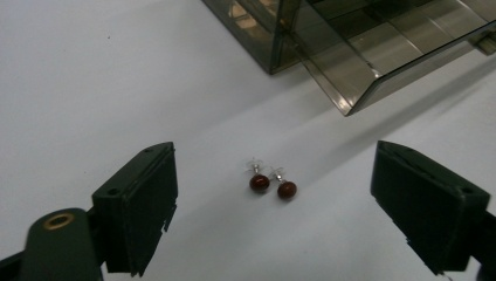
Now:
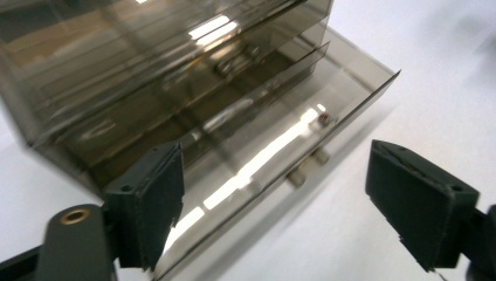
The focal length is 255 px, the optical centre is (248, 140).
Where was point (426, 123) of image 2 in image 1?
out of view
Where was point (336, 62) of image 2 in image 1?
out of view
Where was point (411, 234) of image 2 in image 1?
on the gripper
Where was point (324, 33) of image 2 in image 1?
out of view
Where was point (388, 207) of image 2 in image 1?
on the gripper
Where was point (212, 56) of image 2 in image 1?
out of view
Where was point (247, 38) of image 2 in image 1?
out of view
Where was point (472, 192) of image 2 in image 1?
on the gripper
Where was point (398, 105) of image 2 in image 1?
out of view
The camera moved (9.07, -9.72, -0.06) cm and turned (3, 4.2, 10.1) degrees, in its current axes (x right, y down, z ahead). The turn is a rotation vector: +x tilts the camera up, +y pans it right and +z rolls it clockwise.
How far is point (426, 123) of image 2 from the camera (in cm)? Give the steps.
Same point in image 1: out of view, so can't triangulate
Estimated depth: about 25.0 cm
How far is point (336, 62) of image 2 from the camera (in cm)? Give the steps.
Same point in image 1: out of view, so can't triangulate
Estimated depth: about 23.7 cm
